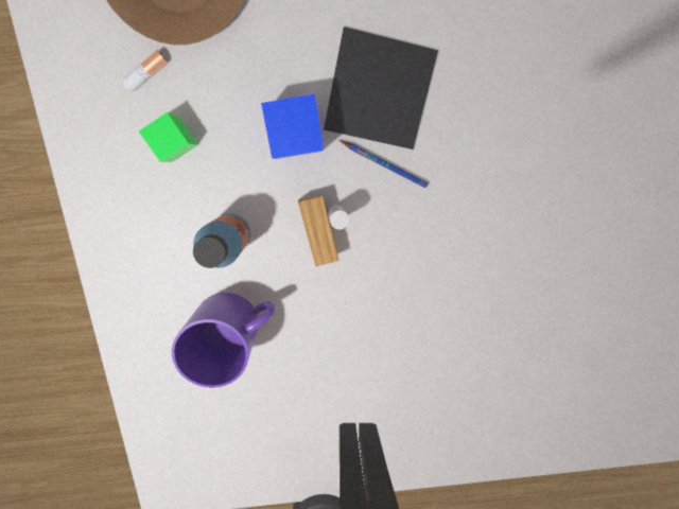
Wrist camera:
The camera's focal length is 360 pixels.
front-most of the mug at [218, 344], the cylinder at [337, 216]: the cylinder
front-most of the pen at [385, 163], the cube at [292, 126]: the cube
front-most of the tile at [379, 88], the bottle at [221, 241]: the bottle
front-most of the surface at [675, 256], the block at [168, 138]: the block at [168, 138]
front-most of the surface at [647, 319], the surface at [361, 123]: the surface at [361, 123]
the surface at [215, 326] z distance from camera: 44.9cm
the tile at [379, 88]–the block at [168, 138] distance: 23.0cm
